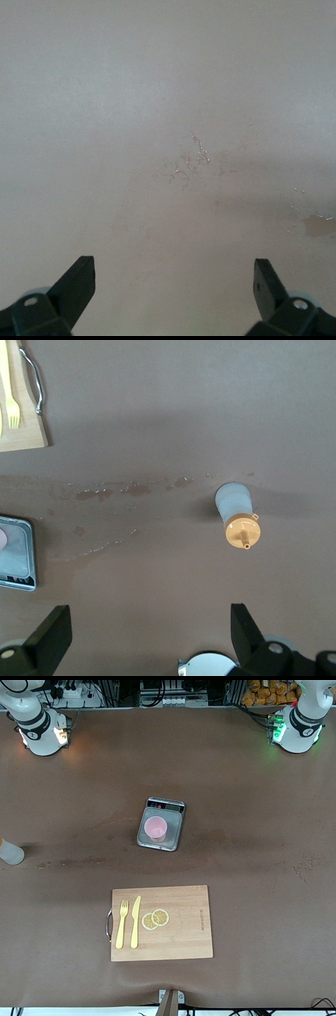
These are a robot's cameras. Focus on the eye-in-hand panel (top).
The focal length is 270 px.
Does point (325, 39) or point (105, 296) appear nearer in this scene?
point (325, 39)

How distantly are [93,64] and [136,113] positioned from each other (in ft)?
0.430

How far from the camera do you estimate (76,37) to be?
0.573 metres

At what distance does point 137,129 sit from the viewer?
1.943ft

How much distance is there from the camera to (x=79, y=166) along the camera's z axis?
61.5cm

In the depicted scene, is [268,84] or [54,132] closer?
[268,84]

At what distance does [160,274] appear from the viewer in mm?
640

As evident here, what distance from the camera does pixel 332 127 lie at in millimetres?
559

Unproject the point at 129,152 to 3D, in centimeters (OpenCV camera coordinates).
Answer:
(-8.2, -3.4, 60.1)

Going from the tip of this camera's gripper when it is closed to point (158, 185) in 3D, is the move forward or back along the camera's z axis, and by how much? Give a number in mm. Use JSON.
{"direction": "forward", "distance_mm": 444}

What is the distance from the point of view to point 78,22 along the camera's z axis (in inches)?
22.39

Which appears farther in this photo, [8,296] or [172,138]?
[8,296]

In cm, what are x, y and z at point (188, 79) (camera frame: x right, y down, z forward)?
(4.3, -18.4, 56.9)

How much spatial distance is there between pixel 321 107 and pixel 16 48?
0.651 metres

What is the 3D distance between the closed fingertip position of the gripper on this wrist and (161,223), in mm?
462

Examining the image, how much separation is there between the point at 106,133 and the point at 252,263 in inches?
17.54

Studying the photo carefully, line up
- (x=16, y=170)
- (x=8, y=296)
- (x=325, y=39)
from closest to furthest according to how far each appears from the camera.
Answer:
(x=325, y=39) → (x=16, y=170) → (x=8, y=296)

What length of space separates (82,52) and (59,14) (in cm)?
8.5

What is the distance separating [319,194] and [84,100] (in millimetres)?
555

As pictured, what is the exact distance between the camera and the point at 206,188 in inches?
23.65

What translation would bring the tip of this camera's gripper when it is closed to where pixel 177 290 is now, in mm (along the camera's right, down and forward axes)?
(19, 228, 480)

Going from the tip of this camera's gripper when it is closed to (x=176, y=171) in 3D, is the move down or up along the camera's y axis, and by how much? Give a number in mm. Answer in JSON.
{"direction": "up", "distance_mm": 57}

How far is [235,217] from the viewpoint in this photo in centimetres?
60.6

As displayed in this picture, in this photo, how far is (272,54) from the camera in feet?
1.793

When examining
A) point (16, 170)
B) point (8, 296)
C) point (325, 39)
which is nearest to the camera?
point (325, 39)

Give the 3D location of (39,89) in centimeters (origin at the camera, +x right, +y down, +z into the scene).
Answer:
(-26.9, -16.6, 59.5)

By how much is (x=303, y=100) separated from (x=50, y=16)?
55.1cm
